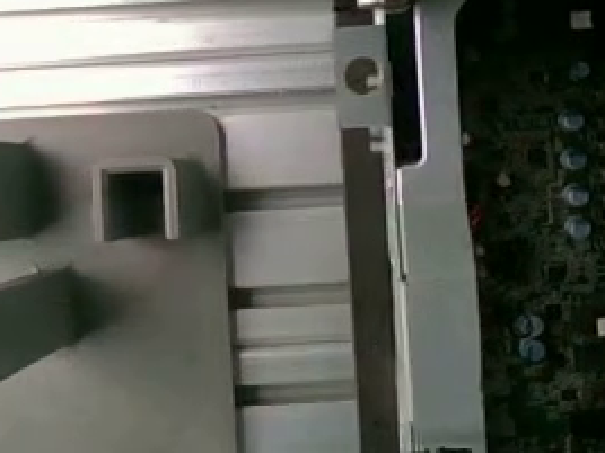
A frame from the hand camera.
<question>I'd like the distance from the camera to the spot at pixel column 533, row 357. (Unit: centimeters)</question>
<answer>Approximately 33.9 centimeters</answer>
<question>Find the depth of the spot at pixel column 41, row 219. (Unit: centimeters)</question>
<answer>Approximately 37.3 centimeters</answer>
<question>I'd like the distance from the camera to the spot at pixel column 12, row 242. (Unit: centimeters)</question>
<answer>Approximately 37.3 centimeters</answer>
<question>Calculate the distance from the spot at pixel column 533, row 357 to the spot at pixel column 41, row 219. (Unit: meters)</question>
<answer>Approximately 0.202 meters</answer>
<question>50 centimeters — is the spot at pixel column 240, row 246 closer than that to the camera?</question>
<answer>Yes</answer>
